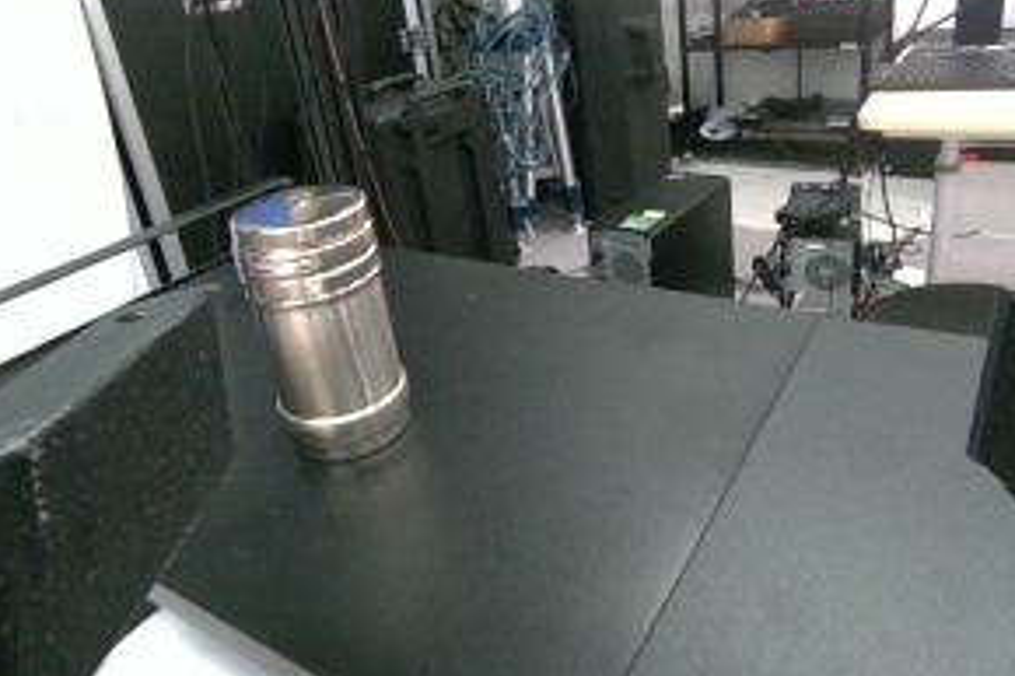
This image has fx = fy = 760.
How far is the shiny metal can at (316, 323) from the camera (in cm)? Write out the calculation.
Real size ≈ 3.5 cm
Edge pixels: (268, 336), (387, 306)
Size in pixels = sqrt((387 - 268)^2 + (336 - 306)^2) = 123 px
Depth = focal length * real size / size in pixels = 760 * 3.5 / 123 = 21.6 cm
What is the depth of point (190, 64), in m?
1.881
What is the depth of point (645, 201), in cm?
180.6
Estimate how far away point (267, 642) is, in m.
0.179
